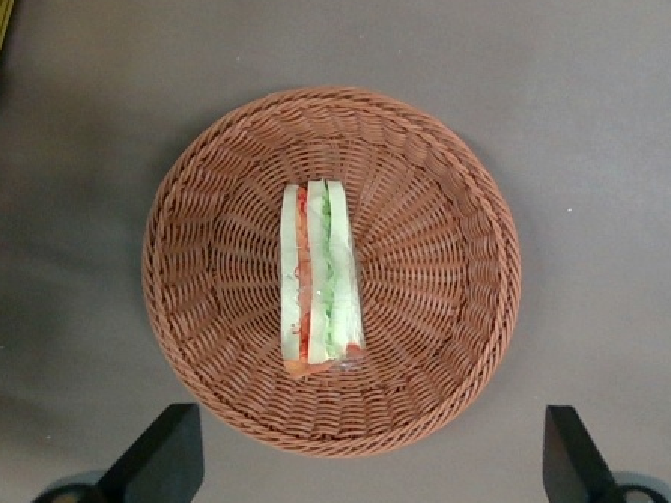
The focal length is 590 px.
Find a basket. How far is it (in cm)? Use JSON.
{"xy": [435, 237], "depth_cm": 48.6}
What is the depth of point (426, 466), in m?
0.534
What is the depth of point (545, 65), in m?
0.476
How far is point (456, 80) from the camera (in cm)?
48.0
